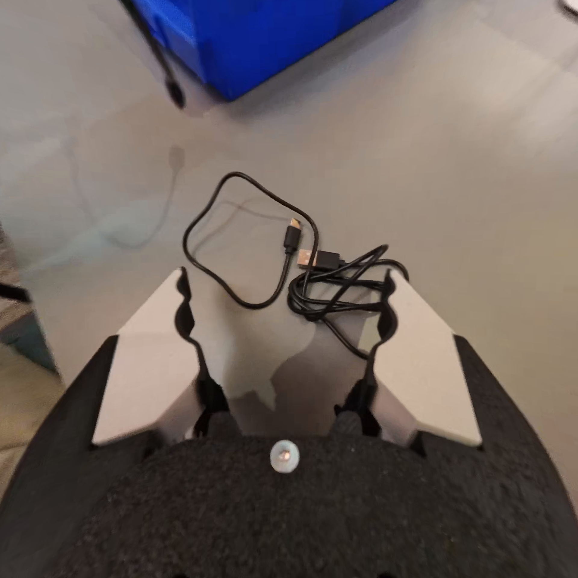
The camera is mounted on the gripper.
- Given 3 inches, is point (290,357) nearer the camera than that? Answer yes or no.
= no
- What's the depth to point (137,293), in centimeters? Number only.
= 17.0
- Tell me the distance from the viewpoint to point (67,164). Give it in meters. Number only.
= 0.208
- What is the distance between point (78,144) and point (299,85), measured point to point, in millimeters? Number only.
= 205
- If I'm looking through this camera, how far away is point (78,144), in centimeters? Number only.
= 21.4
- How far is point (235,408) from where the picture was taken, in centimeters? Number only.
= 14.5
